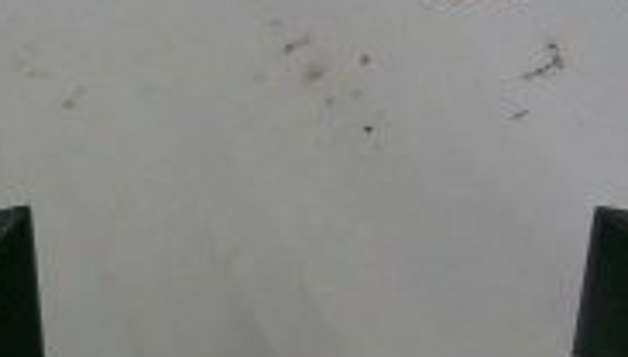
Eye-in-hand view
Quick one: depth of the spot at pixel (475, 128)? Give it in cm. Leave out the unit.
20.6
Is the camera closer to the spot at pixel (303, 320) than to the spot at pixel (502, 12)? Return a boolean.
True
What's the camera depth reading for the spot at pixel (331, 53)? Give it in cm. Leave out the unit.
21.3
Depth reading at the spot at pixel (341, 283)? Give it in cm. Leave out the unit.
18.8
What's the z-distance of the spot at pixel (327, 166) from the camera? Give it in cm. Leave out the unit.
20.0
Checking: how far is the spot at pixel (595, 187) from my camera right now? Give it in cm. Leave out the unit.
20.2
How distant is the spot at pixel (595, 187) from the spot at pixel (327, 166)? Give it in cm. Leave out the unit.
6.9
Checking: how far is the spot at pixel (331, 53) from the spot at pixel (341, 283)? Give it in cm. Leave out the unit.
6.6
